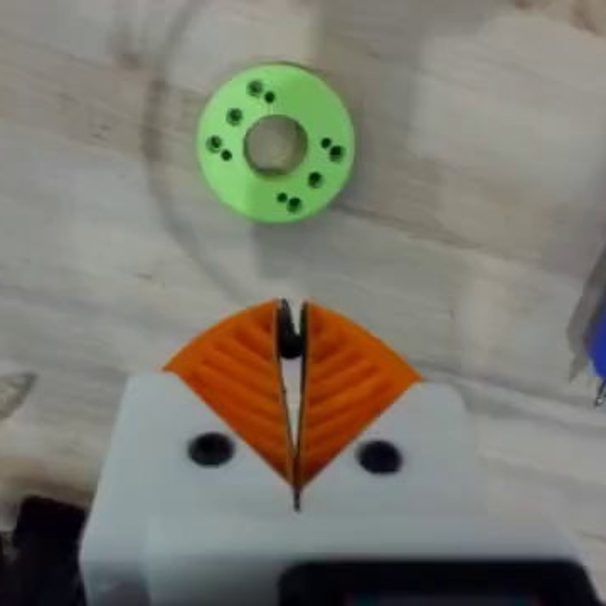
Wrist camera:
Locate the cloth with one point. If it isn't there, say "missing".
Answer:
missing
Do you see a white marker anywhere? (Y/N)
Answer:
N
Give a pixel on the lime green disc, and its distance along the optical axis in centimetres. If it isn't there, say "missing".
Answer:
(276, 143), 36.1 cm
